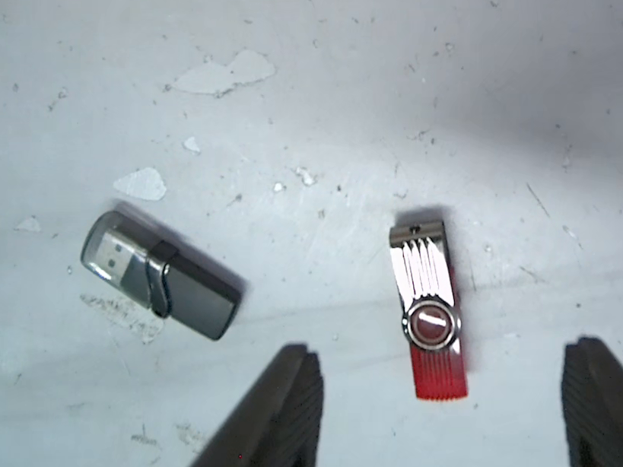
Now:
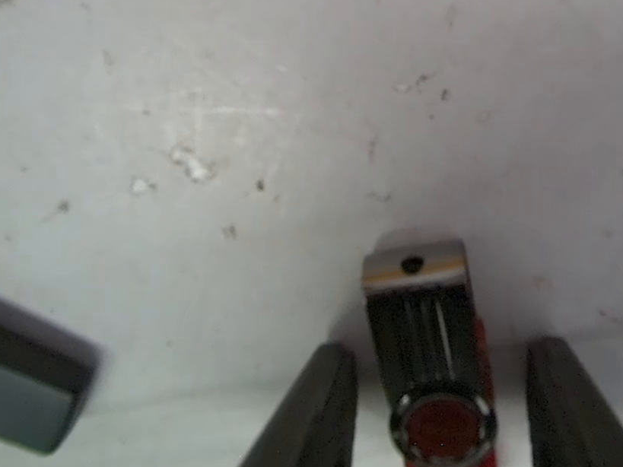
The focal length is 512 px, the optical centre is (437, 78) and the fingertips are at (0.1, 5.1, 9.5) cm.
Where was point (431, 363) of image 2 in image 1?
[426, 284]
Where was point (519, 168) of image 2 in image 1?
[472, 181]
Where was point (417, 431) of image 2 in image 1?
[417, 324]
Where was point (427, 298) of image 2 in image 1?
[423, 244]
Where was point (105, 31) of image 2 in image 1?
[270, 108]
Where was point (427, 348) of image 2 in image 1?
[424, 274]
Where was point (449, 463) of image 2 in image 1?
[434, 343]
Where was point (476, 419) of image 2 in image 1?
[450, 320]
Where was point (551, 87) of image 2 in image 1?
[486, 138]
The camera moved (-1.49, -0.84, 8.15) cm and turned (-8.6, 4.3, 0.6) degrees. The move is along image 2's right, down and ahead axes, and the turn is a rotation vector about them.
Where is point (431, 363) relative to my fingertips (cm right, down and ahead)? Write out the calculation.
Same point in image 1: (426, 284)
Lens distortion: small
Without the rotation = (426, 284) rotated by (8.6, -4.3, -0.6) degrees = (390, 200)
Shift in y = 200 - 363 = -163 px
Pixels from centre = 200 - 78 = 122 px
Depth = (focal length · move down - pixels from centre · move ahead) / shift = (512 · (-0.84) - 122 · 8.15) / (-163) = (-430.08 - 994.3) / (-163) = -1424.38 / (-163) = 8.7 cm
Right of the camera ≈ -0.1 cm
Down from the camera ≈ 4.5 cm
Offset = (right, down, depth) - fingertips = (-0.1, 4.5, 8.7) - (0.1, 5.1, 9.5) = (-0.2, -0.6, -0.8) cm
Between the fingers? yes
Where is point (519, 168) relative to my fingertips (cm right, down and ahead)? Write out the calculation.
Same point in image 1: (472, 181)
Lens distortion: small
Without the rotation = (472, 181) rotated by (8.6, -4.3, -0.6) degrees = (434, 102)
Shift in x = 434 - 519 = -85 px
Pixels from centre = 434 - 437 = -3 px
Depth = (focal length · move right - pixels from centre · move ahead) / shift = (512 · (-1.49) - (-3) · 8.15) / (-85) = (-762.88 - (-24.45)) / (-85) = -738.43 / (-85) = 8.7 cm
Right of the camera = (x - centre x) · depth / focal length = (519 - 437) · 8.7 / 512 = 1.4 cm
Down from the camera = (y - centre y) · depth / focal length = (168 - 78) · 8.7 / 512 = 1.5 cm
Offset = (right, down, depth) - fingertips = (1.4, 1.5, 8.7) - (0.1, 5.1, 9.5) = (1.3, -3.6, -0.8) cm
Between the fingers? no
